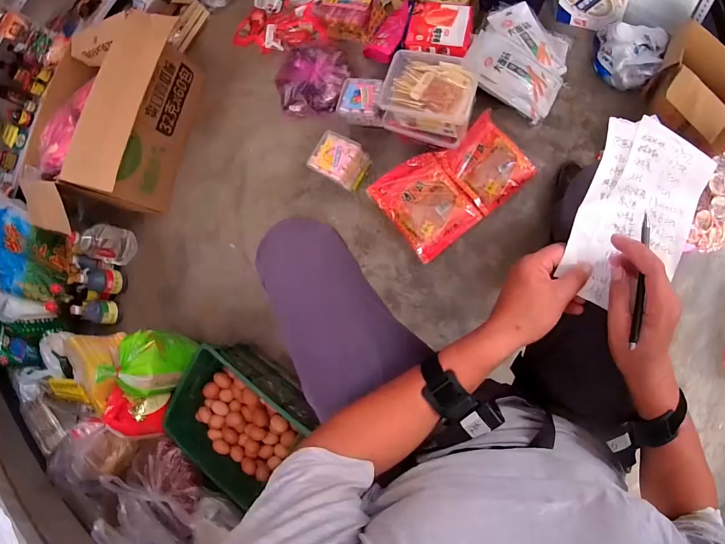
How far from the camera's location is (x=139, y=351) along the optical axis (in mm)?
877

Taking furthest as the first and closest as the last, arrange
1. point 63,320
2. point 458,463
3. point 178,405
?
point 63,320, point 178,405, point 458,463

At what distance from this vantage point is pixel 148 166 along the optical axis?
1.05 metres

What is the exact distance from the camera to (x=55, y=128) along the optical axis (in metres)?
0.89

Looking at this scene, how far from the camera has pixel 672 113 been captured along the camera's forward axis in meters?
0.67

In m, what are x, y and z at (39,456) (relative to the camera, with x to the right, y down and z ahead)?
(-1.395, 0.849, 1.076)

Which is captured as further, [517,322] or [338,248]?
[338,248]

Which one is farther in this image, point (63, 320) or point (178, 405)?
point (63, 320)

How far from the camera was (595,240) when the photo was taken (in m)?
0.36

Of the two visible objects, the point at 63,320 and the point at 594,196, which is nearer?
the point at 594,196

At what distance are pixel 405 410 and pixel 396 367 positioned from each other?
4.31 inches

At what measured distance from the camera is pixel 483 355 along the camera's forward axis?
35.5 centimetres

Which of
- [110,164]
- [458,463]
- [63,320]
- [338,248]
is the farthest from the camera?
[63,320]

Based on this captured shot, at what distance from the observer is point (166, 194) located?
46.79 inches

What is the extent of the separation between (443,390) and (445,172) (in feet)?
2.17

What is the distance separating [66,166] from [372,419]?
99.4 centimetres

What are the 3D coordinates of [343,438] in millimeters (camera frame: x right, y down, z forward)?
(-18, 167, 357)

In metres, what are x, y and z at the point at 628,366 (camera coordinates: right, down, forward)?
(0.255, 0.094, 0.293)

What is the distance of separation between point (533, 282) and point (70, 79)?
1516 mm

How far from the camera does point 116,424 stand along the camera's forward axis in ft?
2.87

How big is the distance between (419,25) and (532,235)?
63.2 centimetres

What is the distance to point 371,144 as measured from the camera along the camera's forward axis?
3.361 ft

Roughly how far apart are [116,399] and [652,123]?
1.28 meters
